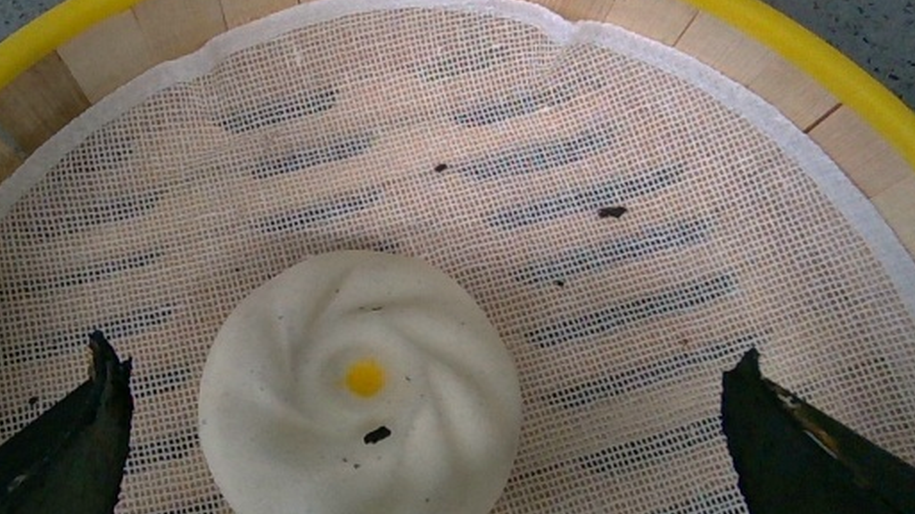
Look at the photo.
> 3.2 centimetres forward along the gripper axis — would that still leave it short of the yellow-rimmed wooden steamer basket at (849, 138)?
yes
> what correction lines the end effector up with the yellow-rimmed wooden steamer basket? horizontal and vertical
8.8 centimetres to the right and 1.8 centimetres up
